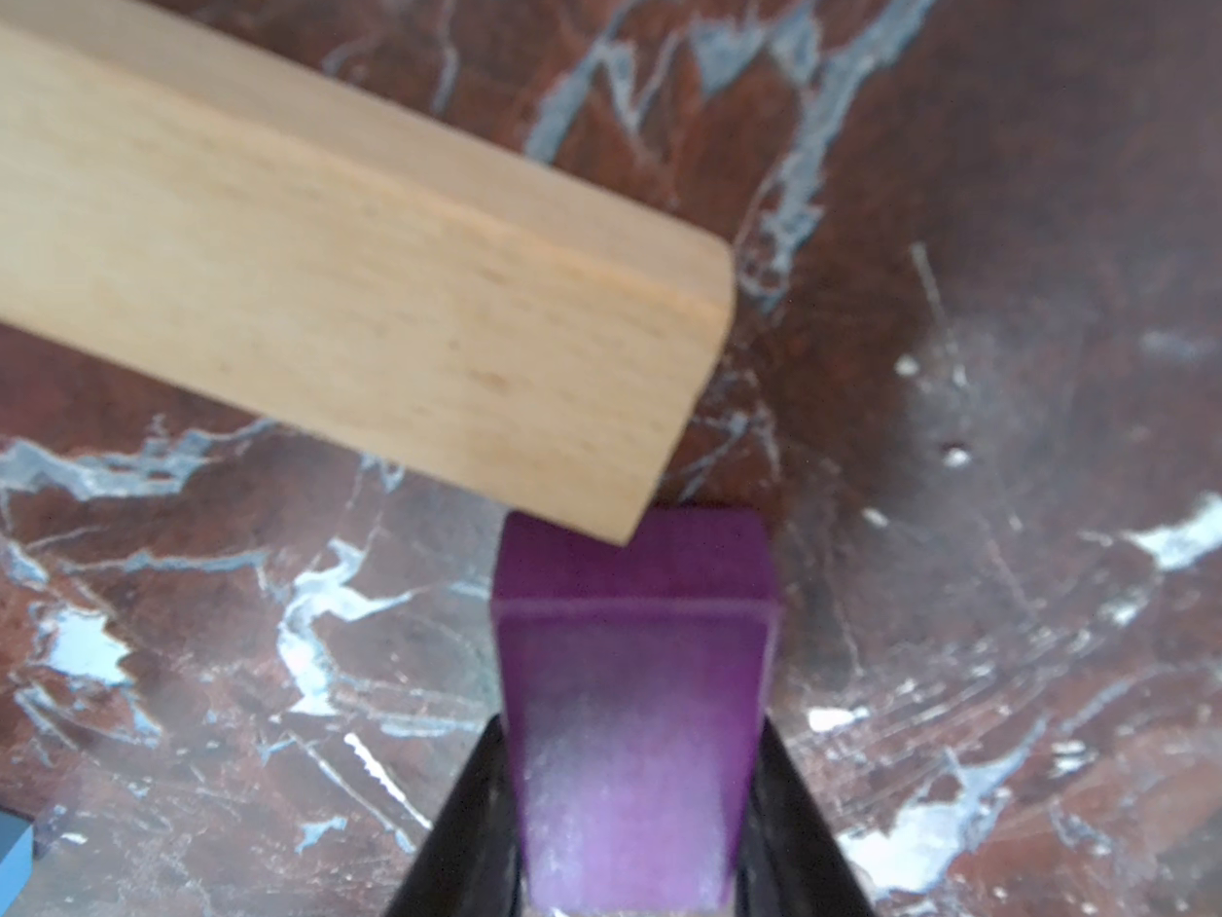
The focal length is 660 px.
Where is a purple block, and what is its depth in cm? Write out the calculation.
Pixel: (636, 633)
Edge pixels: (505, 715), (763, 706)
Apparent span = sqrt((763 - 505)**2 + (715 - 706)**2) = 258 px
Physical span ~ 2.8 cm
Distance from the camera = focal length * physical span / apparent span = 660 * 2.8 / 258 = 7.2 cm
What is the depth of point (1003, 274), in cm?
5.9
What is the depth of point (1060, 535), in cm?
7.3
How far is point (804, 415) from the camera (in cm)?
6.9
